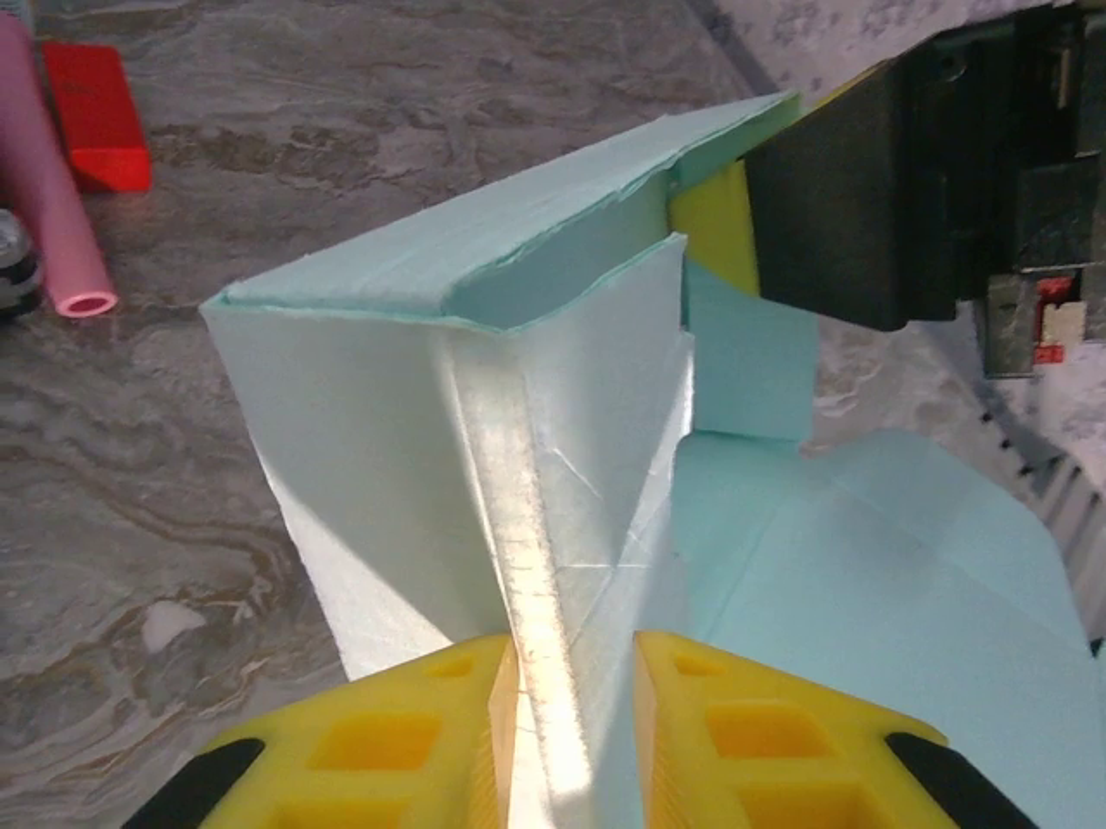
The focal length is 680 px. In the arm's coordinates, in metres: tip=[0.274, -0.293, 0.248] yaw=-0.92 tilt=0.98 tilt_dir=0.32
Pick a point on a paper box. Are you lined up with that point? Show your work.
Paper box: pixel (432, 415)
Where the gripper would land if lowered straight down: (571, 670)
Offset right in the picture ≈ -0.027 m
Offset up in the picture ≈ 0.023 m
Picture right, in the arm's axes = (cos(yaw), sin(yaw)) = (cos(-0.92), sin(-0.92)) = (0.606, -0.796)
Picture up, in the arm's axes = (-sin(yaw), cos(yaw)) = (0.796, 0.606)
Move = offset right * picture right + offset up * picture up = -0.027 * (0.606, -0.796) + 0.023 * (0.796, 0.606) = (0.002, 0.035) m
Target = tip + move = (0.274, -0.293) + (0.002, 0.035) = (0.276, -0.258) m
Distance to move = sqrt(0.002^2 + 0.035^2) = 0.035 m
Lined up (within 0.02 m)? 0.035 >= 0.02, so no
